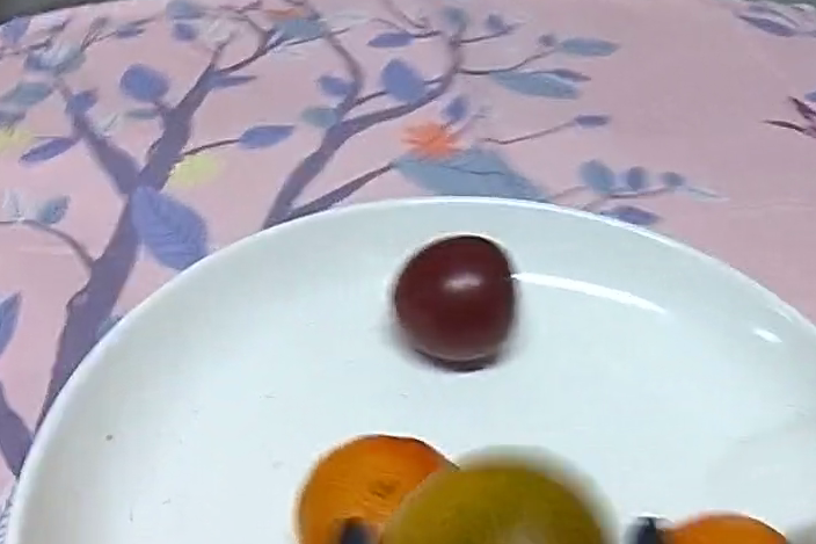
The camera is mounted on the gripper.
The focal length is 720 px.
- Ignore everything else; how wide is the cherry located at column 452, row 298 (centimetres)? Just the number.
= 3.8
